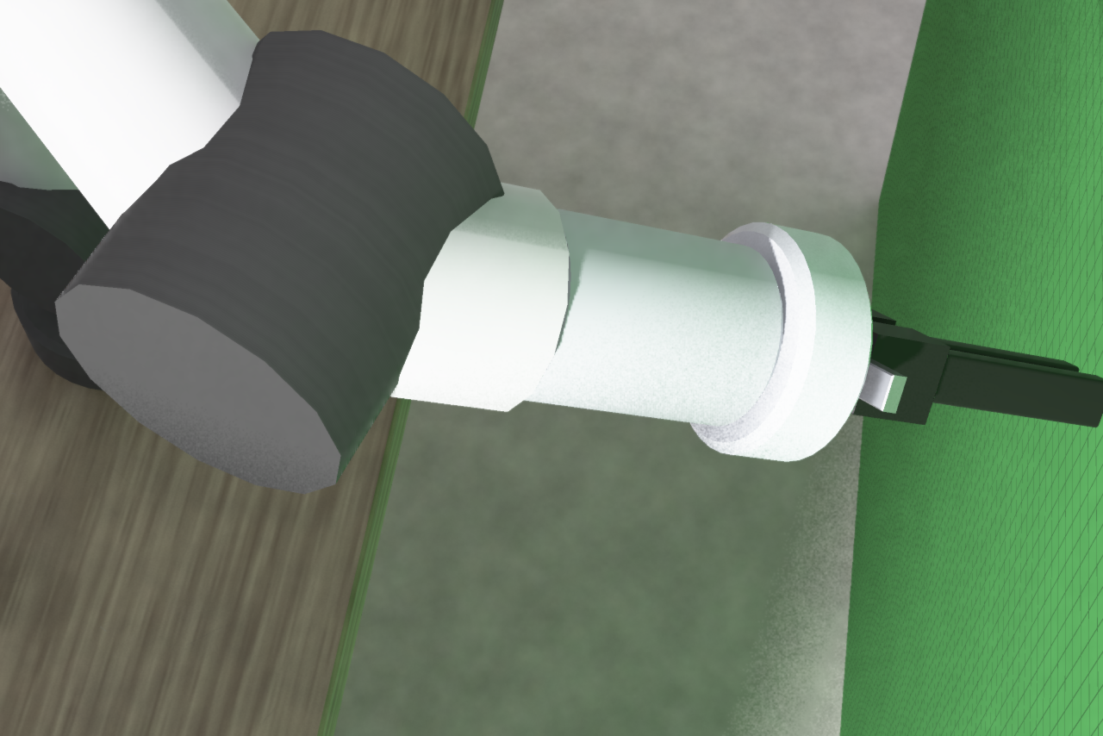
Pixel (121, 73) or pixel (935, 383): which one is farther away from the camera?
=> pixel (935, 383)
Which is closer: pixel (296, 188), pixel (166, 533)?
=> pixel (296, 188)
What's the range from the camera to pixel (12, 197) in cm? Just the number.
=> 80.4
How far back from the lens is pixel (182, 275) in cm? Just the number.
=> 42.7
how far apart pixel (935, 383) and pixel (166, 533)
Report lengths in cm. Just the number.
=> 44.1
Tell me the distance from the viewpoint to pixel (9, 283). Report lengths in cm. Just the number.
=> 86.7
